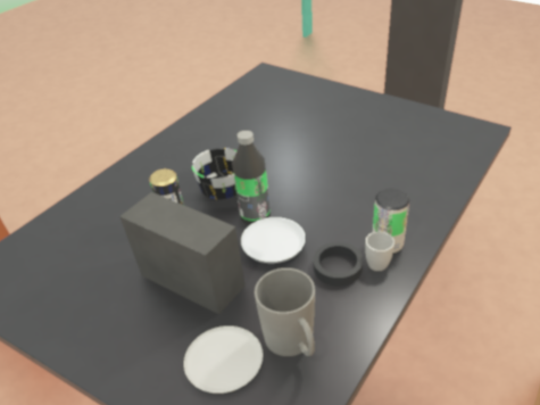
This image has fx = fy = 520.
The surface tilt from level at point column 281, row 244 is 0 degrees.
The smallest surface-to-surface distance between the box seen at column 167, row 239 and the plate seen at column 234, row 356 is 0.037 m.
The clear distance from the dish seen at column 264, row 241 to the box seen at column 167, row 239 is 0.055 m.
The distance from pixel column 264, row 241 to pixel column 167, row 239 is 0.249 m.
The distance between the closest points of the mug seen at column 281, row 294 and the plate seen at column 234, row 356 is 0.011 m.
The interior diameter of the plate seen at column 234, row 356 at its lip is 0.128 m.
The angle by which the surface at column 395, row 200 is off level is 1 degree.
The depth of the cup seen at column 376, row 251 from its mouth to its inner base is 0.061 m.
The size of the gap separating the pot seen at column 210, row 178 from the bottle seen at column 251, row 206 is 0.048 m.
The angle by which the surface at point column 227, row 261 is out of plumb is 0 degrees.
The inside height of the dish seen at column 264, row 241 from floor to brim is 0.016 m.
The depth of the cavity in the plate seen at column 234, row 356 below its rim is 0.007 m.
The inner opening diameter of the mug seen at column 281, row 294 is 0.090 m.
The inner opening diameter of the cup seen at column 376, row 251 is 0.051 m.
